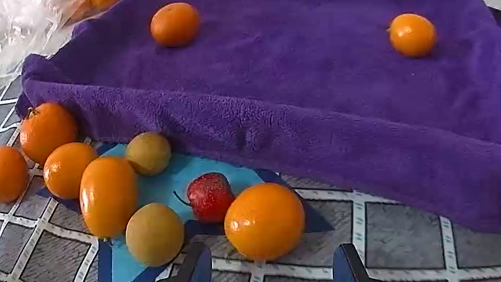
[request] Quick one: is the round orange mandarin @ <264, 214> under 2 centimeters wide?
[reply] No
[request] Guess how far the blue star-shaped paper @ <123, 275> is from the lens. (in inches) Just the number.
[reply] 5.4
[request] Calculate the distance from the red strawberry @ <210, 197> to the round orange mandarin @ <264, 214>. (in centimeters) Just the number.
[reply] 2.9
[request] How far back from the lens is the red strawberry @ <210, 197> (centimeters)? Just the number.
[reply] 14.2
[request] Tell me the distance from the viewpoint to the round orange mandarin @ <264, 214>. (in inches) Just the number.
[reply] 5.0
